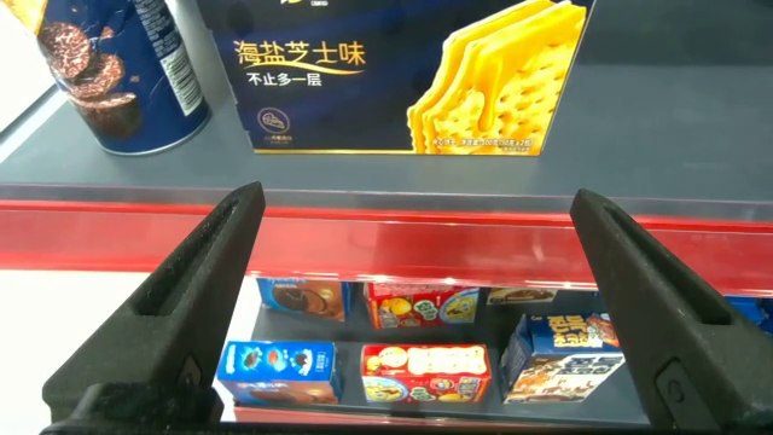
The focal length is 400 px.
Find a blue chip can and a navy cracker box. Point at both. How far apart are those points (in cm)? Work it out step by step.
Blue chip can: pixel (111, 44), depth ~ 17.8 cm
Navy cracker box: pixel (375, 76), depth ~ 18.0 cm
Offset across the image ~ 12.1 cm
Depth offset = 18.0 - 17.8 = 0.2 cm
Total distance = sqrt(offset across the image**2 + depth offset**2) = sqrt(12.1**2 + 0.2**2) = 12.1 cm
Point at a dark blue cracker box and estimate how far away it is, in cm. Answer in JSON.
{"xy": [272, 372], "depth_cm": 45.7}
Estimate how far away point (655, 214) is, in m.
0.20
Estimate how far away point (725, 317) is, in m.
0.08
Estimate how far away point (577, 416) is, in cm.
49.2
